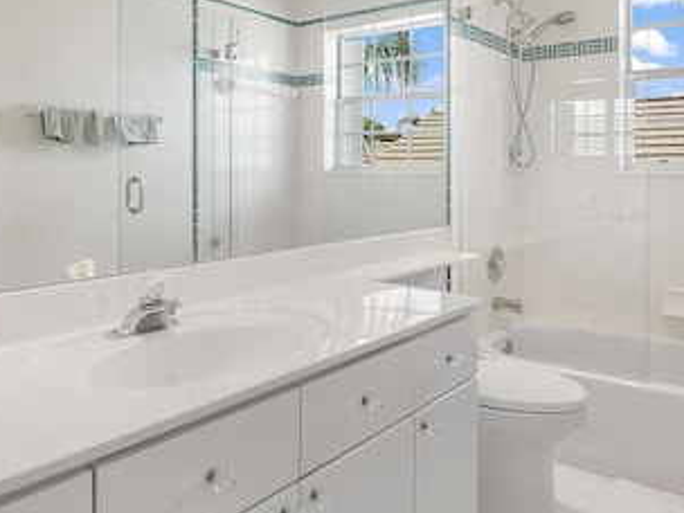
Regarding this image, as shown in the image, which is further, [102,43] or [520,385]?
[520,385]

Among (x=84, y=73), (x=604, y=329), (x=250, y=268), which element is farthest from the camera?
(x=604, y=329)

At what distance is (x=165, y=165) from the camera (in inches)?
62.1

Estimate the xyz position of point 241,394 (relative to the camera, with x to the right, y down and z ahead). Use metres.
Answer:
(-0.15, 0.21, 1.02)

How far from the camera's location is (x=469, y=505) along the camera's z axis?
5.62 feet

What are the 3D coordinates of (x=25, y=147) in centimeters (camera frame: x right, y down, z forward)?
(-64, -23, 131)

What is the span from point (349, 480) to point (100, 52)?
3.50 feet

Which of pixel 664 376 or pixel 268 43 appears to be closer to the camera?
pixel 268 43

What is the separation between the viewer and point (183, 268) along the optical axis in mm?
1632

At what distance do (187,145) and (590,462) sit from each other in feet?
6.57

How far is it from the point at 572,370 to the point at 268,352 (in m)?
1.66

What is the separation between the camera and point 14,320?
1.32 meters

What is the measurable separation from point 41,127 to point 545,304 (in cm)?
238

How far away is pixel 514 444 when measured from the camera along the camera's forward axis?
200 centimetres

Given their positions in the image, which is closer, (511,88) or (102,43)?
(102,43)

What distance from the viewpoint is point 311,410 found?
1.19 m

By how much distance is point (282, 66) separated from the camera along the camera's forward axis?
1885 mm

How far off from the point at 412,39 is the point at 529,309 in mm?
1483

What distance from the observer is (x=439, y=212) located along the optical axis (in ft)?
8.43

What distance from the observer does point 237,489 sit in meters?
1.06

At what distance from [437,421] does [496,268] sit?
1.48m

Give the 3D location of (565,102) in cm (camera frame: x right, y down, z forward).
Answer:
(107, -73, 276)

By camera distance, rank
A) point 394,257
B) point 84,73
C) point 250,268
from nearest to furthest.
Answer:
point 84,73 → point 250,268 → point 394,257
